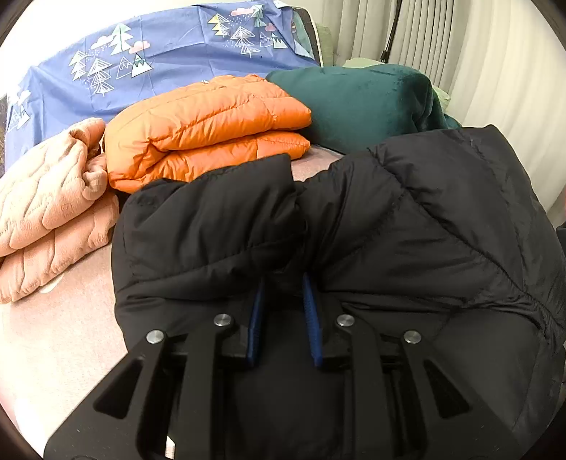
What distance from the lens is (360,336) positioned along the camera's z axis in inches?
2.56

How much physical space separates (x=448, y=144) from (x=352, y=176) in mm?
82

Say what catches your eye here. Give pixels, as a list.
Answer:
- pink bedspread (47, 355)

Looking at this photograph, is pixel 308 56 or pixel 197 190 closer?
pixel 197 190

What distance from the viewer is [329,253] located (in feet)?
0.368

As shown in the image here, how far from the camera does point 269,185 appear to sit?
10.3 cm

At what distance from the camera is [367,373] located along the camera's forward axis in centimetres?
5.0

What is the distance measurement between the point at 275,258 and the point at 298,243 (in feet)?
0.044

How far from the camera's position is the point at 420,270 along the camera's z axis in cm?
10.1

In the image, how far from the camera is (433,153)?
0.115m

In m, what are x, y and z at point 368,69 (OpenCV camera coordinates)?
(0.106, -0.196, 0.206)

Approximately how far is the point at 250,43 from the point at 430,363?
3.409 feet

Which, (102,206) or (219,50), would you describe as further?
(219,50)

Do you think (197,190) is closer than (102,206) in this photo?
Yes

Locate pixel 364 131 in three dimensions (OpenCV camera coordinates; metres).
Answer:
(0.093, -0.113, 0.226)

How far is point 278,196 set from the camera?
0.104 meters

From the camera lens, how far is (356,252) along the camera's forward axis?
112 mm

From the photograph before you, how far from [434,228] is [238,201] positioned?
0.106 m
